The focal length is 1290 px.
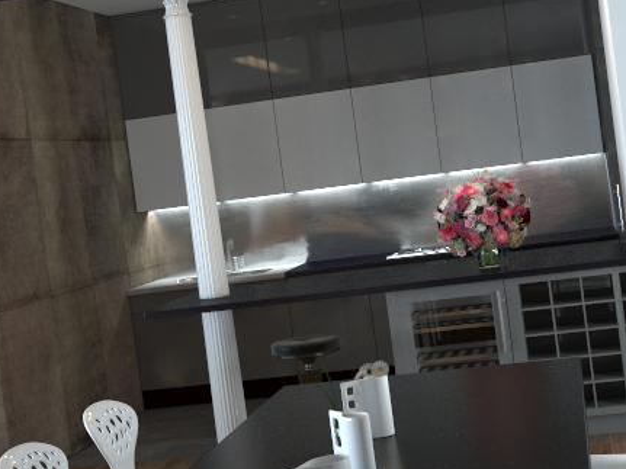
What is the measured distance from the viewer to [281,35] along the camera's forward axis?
31.7ft

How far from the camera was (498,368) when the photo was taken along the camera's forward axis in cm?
502

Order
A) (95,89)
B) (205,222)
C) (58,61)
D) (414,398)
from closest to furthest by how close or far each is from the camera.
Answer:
(414,398)
(205,222)
(58,61)
(95,89)

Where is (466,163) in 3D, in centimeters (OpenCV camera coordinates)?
(114, -53, 947)

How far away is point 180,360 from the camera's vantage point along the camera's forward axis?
9.56 metres

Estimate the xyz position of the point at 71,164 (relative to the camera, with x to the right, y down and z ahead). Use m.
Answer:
(-1.65, -0.48, 8.82)

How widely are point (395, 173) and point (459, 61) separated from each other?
3.11ft

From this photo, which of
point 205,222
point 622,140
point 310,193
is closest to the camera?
point 622,140

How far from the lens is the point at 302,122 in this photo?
969 centimetres

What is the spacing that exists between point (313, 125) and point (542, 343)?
3169mm

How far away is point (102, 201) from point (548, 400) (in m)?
5.60

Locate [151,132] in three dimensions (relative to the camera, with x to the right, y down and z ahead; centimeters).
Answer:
(-124, -78, 992)

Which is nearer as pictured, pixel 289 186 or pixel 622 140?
pixel 622 140

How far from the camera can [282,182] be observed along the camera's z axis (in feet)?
32.0

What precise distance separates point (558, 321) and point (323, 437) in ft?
10.7

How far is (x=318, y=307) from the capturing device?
368 inches

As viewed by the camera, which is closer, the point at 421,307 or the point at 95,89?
the point at 421,307

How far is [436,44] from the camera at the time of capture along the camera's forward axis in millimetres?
9455

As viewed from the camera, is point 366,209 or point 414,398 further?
point 366,209

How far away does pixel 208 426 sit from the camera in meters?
8.67

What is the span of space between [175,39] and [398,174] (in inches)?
103

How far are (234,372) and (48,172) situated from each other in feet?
6.33

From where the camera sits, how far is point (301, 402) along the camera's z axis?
483 cm
